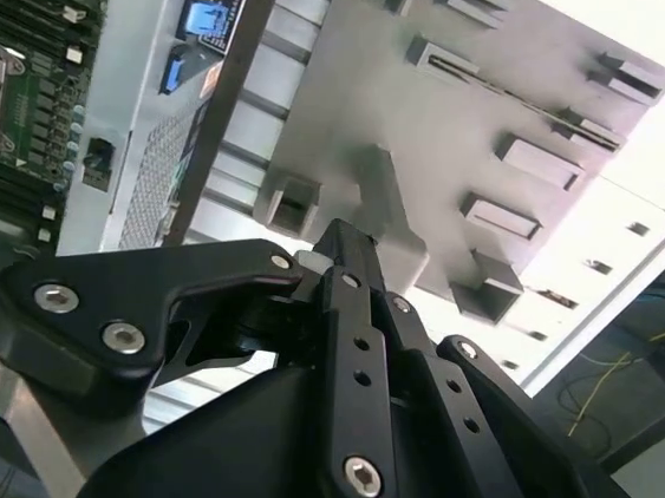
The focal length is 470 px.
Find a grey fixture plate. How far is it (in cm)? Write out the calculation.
Pixel: (364, 97)
Opposite edges: (306, 71), (584, 187)
Span in pixels = sqrt((584 - 306)^2 + (187 - 71)^2) = 301 px
Actual span ≈ 21.1 cm
Distance = focal length * actual span / span in pixels = 470 * 21.1 / 301 = 32.9 cm
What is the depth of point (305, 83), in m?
0.306
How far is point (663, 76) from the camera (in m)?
0.292
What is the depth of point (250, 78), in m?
0.310
